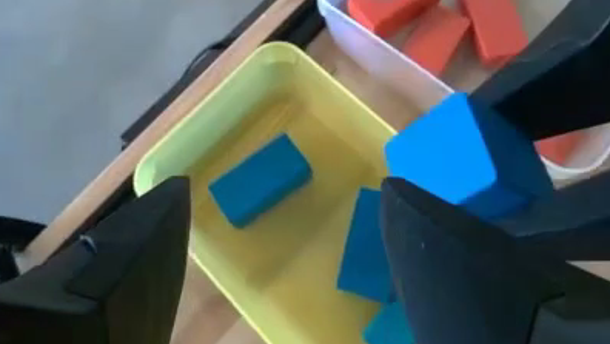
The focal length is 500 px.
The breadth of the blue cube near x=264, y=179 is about 1.3 inches.
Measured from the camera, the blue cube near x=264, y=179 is 12.1 inches away.
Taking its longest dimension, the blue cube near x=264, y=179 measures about 2.4 inches.
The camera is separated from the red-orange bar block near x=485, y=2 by 13.2 inches.
